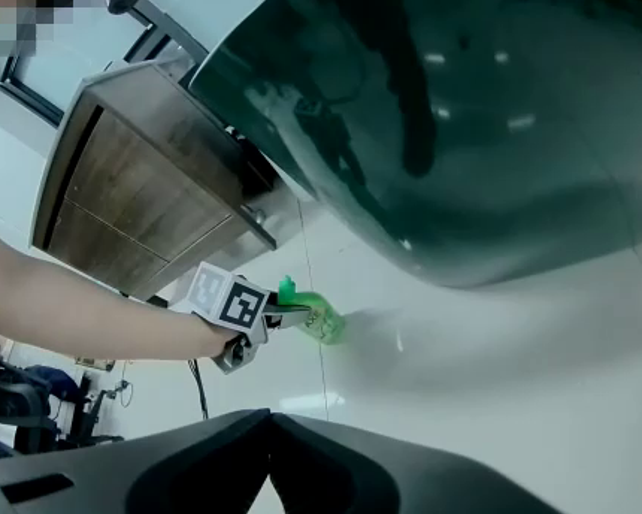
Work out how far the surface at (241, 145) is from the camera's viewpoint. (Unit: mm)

about 901 mm

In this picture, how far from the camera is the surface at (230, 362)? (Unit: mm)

about 310 mm

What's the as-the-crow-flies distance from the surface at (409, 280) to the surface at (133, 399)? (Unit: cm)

about 138.1 cm

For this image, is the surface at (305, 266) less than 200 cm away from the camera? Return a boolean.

true

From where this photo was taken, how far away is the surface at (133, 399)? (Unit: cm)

about 76.6 cm

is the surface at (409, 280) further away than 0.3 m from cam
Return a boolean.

true

